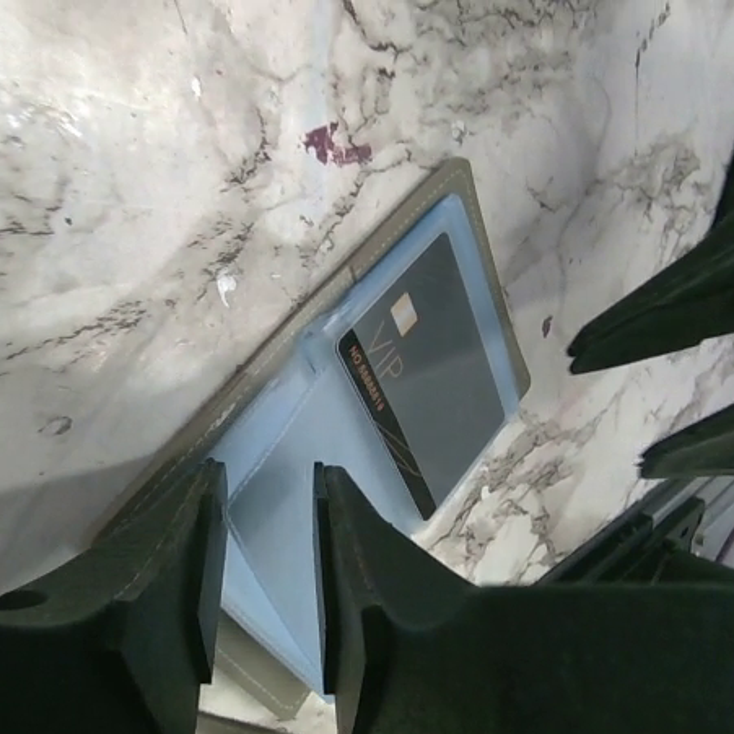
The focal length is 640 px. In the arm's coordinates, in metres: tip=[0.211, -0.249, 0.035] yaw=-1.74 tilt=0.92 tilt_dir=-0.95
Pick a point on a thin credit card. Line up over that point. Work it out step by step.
Thin credit card: pixel (414, 358)
Going straight down, the gripper lands at: (209, 452)
Offset right in the picture ≈ 0.069 m
Offset up in the picture ≈ 0.018 m
Picture right, in the arm's axes = (cos(yaw), sin(yaw)) = (cos(-1.74), sin(-1.74)) = (-0.168, -0.986)
Picture up, in the arm's axes = (-sin(yaw), cos(yaw)) = (0.986, -0.168)
Move = offset right · picture right + offset up · picture up = 0.069 · (-0.168, -0.986) + 0.018 · (0.986, -0.168) = (0.006, -0.071) m
Target = tip + move = (0.211, -0.249) + (0.006, -0.071) = (0.217, -0.320) m
Length of the move = √(0.006² + (-0.071)²) = 0.071 m
Already lined up (within 0.02 m)? 0.071 ≥ 0.02, so no
